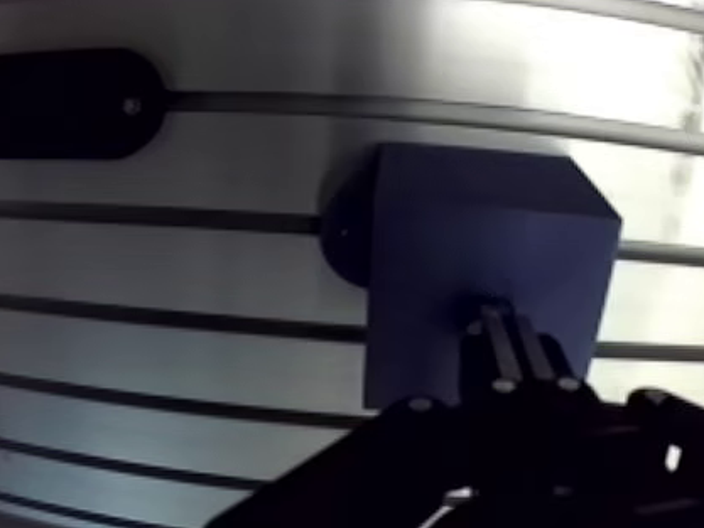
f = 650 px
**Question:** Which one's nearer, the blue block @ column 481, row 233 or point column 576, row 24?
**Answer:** The blue block @ column 481, row 233

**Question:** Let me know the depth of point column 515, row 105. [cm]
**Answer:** 23.6 cm

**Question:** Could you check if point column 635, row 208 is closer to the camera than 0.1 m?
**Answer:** No

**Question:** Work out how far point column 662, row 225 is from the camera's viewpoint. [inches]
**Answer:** 9.8 in

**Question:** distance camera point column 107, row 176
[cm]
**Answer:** 26.2 cm

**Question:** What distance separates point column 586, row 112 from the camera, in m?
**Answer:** 0.234 m

